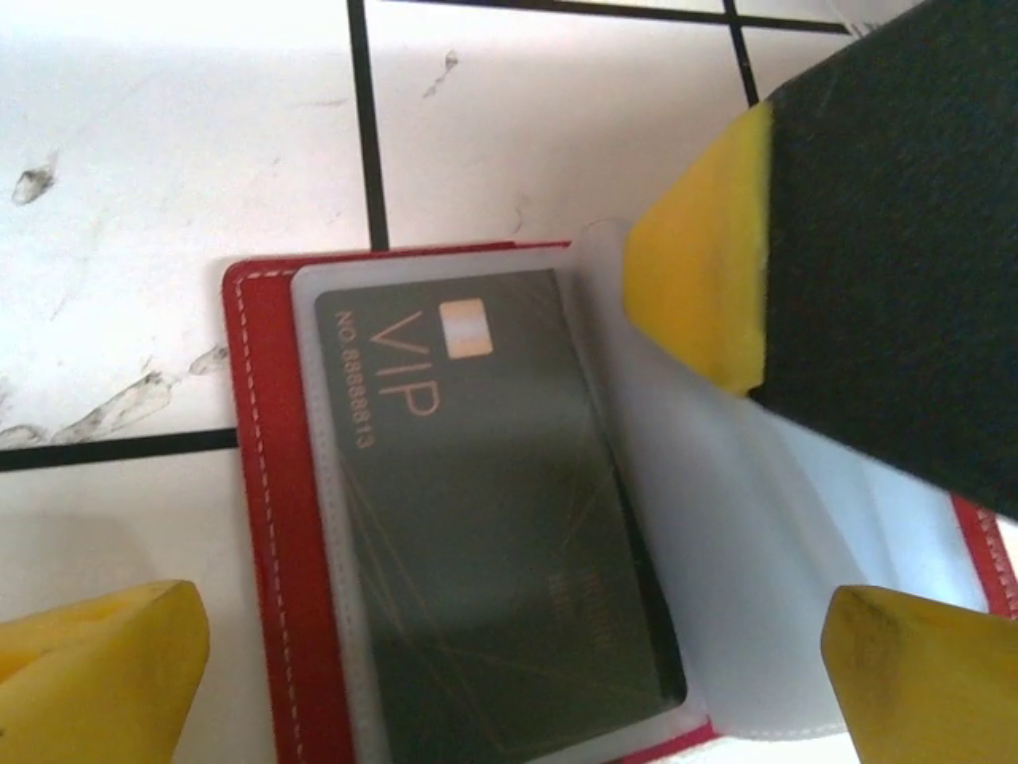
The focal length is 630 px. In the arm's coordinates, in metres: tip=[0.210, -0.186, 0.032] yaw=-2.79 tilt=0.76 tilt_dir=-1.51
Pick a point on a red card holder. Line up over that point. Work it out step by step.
Red card holder: pixel (291, 572)
Where the gripper would land: (490, 606)
Offset right in the picture ≈ -0.033 m
Offset up in the picture ≈ 0.005 m
Picture right, in the arm's axes = (cos(yaw), sin(yaw)) = (cos(-2.79), sin(-2.79)) = (-0.939, -0.344)
Picture up, in the arm's axes = (-sin(yaw), cos(yaw)) = (0.344, -0.939)
Move = offset right × picture right + offset up × picture up = -0.033 × (-0.939, -0.344) + 0.005 × (0.344, -0.939) = (0.033, 0.007) m
Target = tip + move = (0.210, -0.186) + (0.033, 0.007) = (0.243, -0.179) m
Distance to move = √(0.033² + 0.007²) = 0.034 m
Lined up to begin with (within 0.02 m)? 0.034 ≥ 0.02, so no
